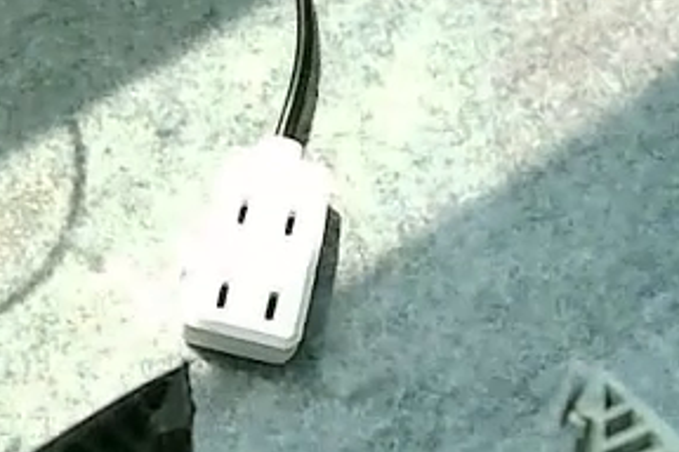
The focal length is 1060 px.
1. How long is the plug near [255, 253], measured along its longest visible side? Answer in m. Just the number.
0.058
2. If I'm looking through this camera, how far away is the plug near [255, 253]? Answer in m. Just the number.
0.257
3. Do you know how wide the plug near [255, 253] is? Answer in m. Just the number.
0.029
